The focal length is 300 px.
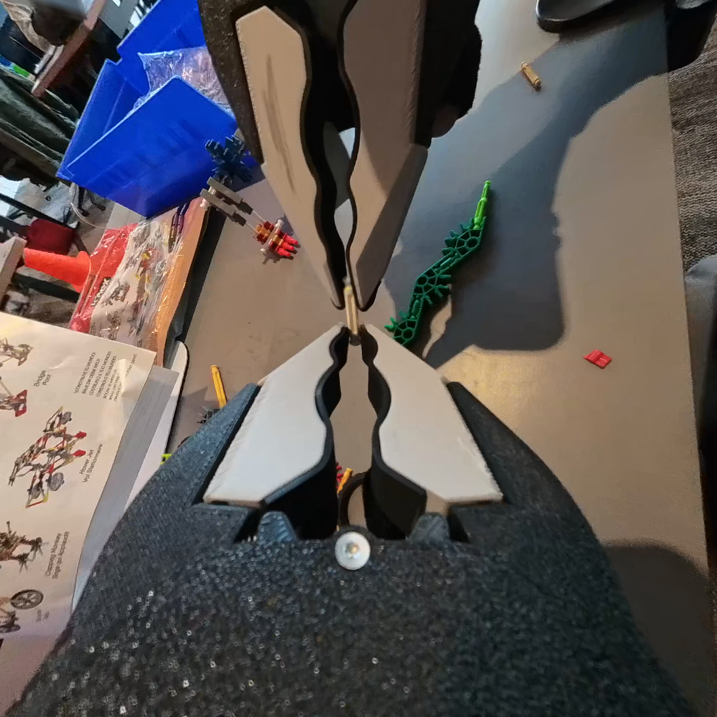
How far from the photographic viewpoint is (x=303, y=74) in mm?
100

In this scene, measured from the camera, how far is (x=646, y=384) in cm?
13.8

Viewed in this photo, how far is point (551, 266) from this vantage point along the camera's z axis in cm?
17.1

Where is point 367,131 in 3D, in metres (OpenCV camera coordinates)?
(0.003, -0.076, 0.100)

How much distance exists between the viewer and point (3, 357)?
6.86 inches

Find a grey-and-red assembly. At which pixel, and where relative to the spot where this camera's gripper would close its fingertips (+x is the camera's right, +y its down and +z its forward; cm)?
(275, 241), offset (-7.7, -9.4, 12.8)

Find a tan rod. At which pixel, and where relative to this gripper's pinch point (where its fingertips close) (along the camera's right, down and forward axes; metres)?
(530, 75), offset (0.117, -0.176, 0.052)

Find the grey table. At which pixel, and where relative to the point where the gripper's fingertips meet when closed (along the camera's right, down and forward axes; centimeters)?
(543, 427), offset (9.4, 5.0, 0.1)

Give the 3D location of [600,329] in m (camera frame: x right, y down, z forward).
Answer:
(0.122, -0.015, 0.152)

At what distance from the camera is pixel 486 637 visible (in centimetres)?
4.2

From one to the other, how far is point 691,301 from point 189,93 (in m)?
0.44

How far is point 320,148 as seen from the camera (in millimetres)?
120

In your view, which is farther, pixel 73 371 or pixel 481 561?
pixel 73 371

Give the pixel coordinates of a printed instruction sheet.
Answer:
(58,427)

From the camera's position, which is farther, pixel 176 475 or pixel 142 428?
pixel 142 428

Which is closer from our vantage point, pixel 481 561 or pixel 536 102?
pixel 481 561

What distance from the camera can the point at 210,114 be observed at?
11.54 inches

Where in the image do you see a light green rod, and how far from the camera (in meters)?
(438,271), 0.198 meters

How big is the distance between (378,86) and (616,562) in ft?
0.66

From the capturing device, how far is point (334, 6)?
0.10 meters

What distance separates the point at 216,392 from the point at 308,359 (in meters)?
0.20

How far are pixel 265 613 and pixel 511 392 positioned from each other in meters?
0.15
